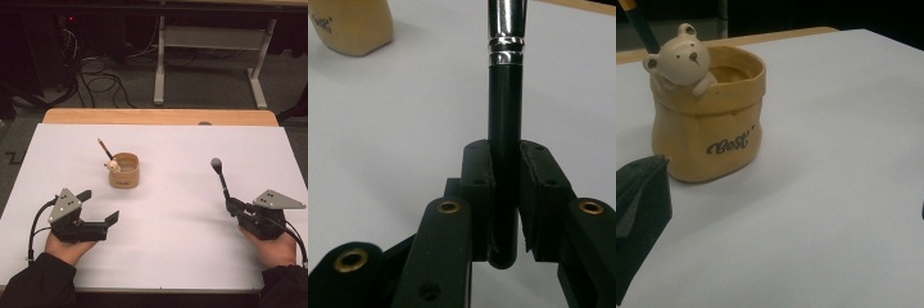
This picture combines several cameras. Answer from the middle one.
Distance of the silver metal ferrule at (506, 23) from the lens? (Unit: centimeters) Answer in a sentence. The silver metal ferrule at (506, 23) has a depth from the camera of 7.9 cm.
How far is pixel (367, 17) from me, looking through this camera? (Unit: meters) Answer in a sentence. In this image, the depth of pixel (367, 17) is roughly 0.273 m.
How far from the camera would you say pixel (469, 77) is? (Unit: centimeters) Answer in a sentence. Along the camera's viewing axis, pixel (469, 77) is 25.3 cm out.
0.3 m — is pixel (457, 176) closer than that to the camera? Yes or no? Yes.
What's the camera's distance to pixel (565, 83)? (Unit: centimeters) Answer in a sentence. The distance between the lens and pixel (565, 83) is 23.7 cm.
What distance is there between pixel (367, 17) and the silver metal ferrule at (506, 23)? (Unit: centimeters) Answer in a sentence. The real-world distance between pixel (367, 17) and the silver metal ferrule at (506, 23) is approximately 23.9 cm.
